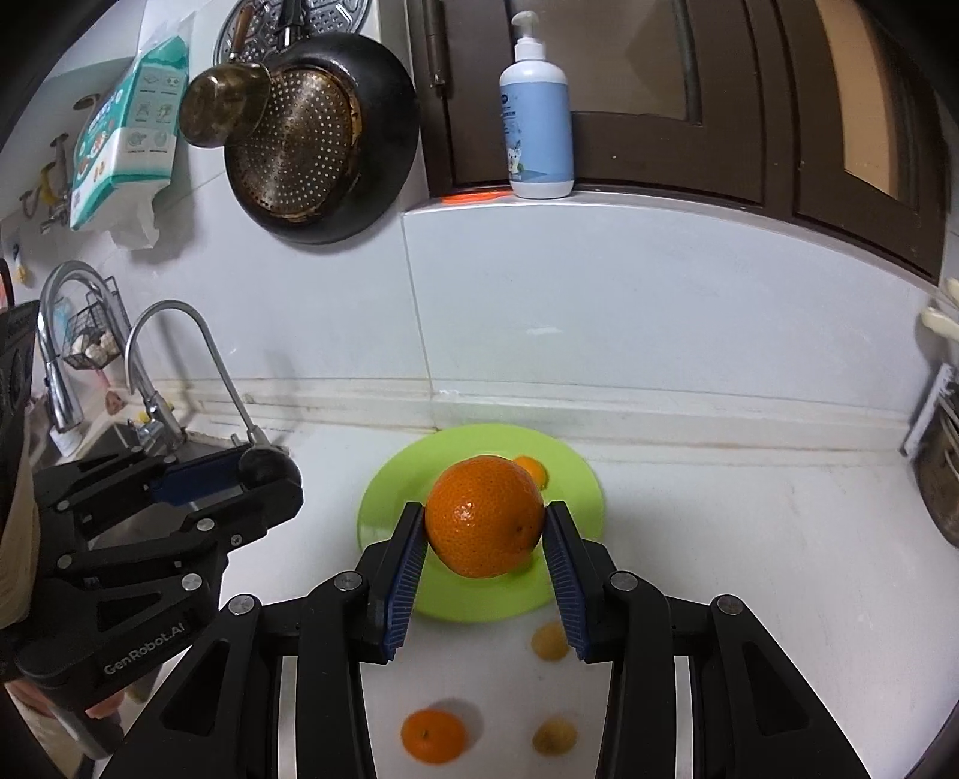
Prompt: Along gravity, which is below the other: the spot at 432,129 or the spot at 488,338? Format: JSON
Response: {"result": "spot at 488,338"}

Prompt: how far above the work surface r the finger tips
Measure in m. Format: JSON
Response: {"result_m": 0.166}

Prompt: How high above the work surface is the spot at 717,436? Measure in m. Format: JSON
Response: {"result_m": 0.017}

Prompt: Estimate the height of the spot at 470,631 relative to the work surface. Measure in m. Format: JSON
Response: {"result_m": 0.000}

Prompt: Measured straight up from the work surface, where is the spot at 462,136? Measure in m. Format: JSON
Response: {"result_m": 0.319}

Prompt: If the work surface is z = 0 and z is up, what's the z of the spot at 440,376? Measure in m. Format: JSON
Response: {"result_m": 0.067}

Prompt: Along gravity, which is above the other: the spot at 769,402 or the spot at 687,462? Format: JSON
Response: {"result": "spot at 769,402"}

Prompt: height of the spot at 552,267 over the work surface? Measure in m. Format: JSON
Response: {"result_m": 0.187}

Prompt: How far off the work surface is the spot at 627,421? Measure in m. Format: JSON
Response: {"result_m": 0.030}

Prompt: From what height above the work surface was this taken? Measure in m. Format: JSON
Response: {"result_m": 0.273}

